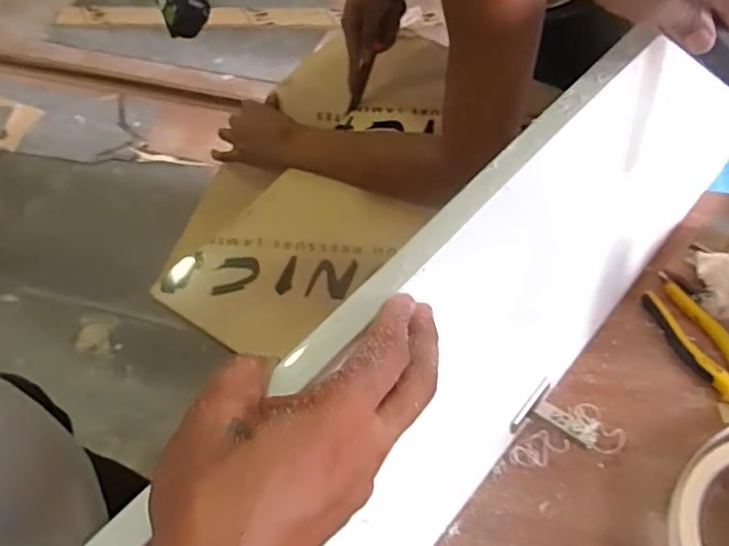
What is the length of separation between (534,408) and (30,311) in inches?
61.50

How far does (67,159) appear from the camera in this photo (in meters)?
2.090

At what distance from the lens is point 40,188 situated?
6.660ft

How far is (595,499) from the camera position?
0.586 metres

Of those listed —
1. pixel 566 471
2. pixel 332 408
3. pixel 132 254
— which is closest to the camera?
pixel 332 408

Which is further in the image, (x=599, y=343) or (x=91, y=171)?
(x=91, y=171)

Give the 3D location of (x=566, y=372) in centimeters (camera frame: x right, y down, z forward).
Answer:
(22.2, 10.9, 66.8)

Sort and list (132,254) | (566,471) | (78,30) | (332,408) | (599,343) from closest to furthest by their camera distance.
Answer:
1. (332,408)
2. (566,471)
3. (599,343)
4. (132,254)
5. (78,30)

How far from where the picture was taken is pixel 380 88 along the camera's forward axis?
927mm

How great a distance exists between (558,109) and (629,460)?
0.388 metres

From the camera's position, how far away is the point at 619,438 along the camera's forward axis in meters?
0.609

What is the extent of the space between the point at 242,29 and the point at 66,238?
0.948 metres

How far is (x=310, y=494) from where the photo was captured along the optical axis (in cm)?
24.3

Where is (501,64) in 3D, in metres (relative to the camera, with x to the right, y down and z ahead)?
(0.147, -0.222, 0.655)

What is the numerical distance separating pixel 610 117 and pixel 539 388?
26.6 centimetres

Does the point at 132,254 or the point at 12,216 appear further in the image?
the point at 12,216

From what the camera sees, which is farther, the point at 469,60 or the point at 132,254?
the point at 132,254

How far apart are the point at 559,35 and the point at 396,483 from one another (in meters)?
0.563

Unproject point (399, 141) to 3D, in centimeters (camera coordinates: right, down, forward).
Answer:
(4.6, -16.8, 79.2)

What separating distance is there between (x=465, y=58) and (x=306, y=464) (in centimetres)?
53.5

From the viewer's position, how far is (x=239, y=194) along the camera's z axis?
101.7 cm

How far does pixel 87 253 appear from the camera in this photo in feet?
6.053

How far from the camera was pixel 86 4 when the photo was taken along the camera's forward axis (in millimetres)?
2389
